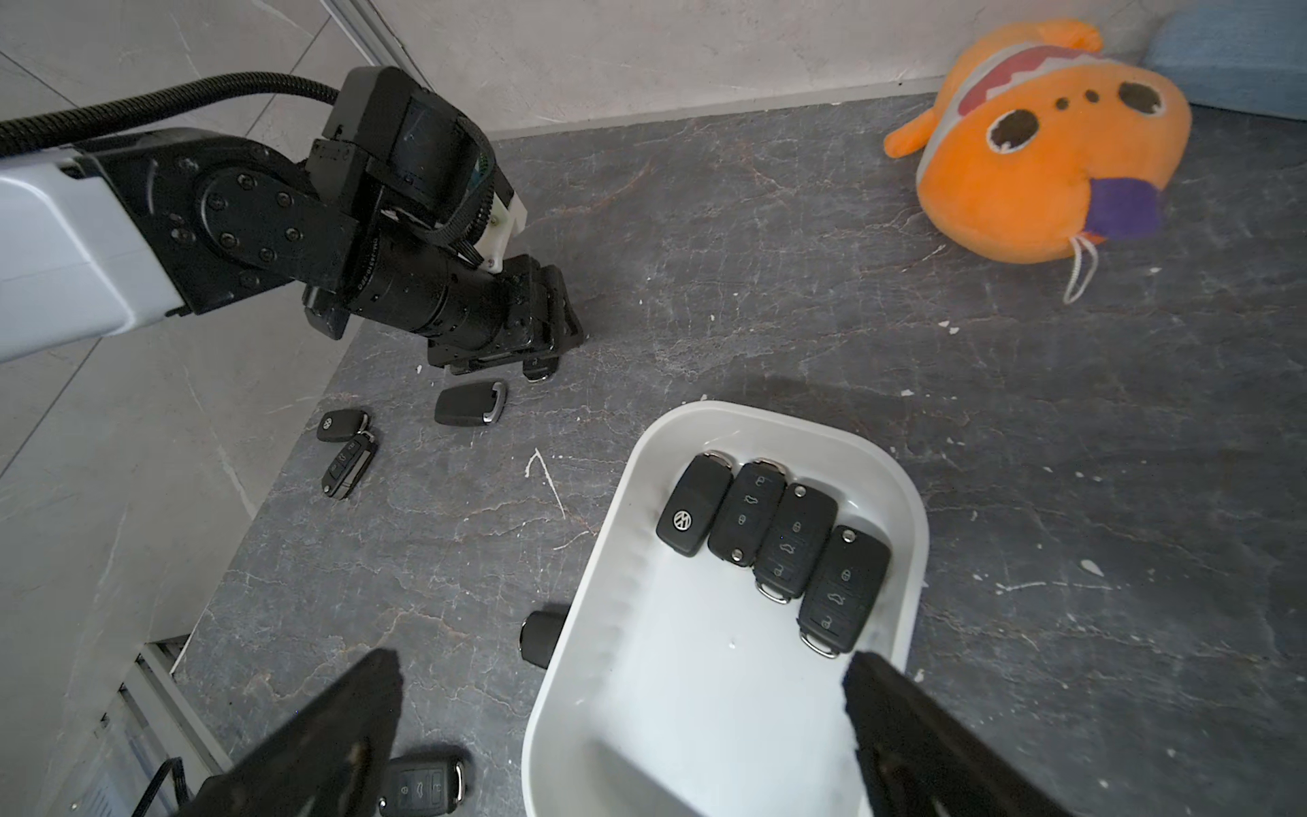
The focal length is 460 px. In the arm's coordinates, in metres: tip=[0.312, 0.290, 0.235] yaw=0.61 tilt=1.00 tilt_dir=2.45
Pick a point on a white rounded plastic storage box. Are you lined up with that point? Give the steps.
White rounded plastic storage box: at (687, 716)
Going straight down, the gripper lands at: (768, 668)
Gap right in the image ≈ -0.052 m
Gap up in the image ≈ -0.025 m
Image right, in the arm's axes = (cos(yaw), sin(yaw)) = (cos(0.61), sin(0.61)) = (0.820, 0.573)
Image up, in the arm's axes = (-sin(yaw), cos(yaw)) = (-0.573, 0.820)
Move = gap right * image right + gap up * image up = -0.052 * (0.820, 0.573) + (-0.025) * (-0.573, 0.820) = (-0.028, -0.050) m
Goal = tip + move = (0.312, 0.290) + (-0.028, -0.050) = (0.284, 0.240) m
Length of the move = sqrt((-0.028)^2 + (-0.050)^2) = 0.057 m
Lined up (within 0.02 m)? 0.057 >= 0.02, so no
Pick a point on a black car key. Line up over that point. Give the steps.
Black car key: at (705, 481)
Going straight down, the gripper lands at: (768, 668)
Gap right in the image ≈ -0.027 m
Gap up in the image ≈ 0.107 m
Image right, in the arm's axes = (cos(yaw), sin(yaw)) = (cos(0.61), sin(0.61)) = (0.820, 0.573)
Image up, in the arm's axes = (-sin(yaw), cos(yaw)) = (-0.573, 0.820)
Move = gap right * image right + gap up * image up = -0.027 * (0.820, 0.573) + 0.107 * (-0.573, 0.820) = (-0.083, 0.072) m
Goal = tip + move = (0.312, 0.290) + (-0.083, 0.072) = (0.229, 0.362) m
Length of the move = sqrt((-0.083)^2 + 0.072^2) = 0.110 m
Lined up before the move (within 0.02 m)? 0.110 >= 0.02, so no
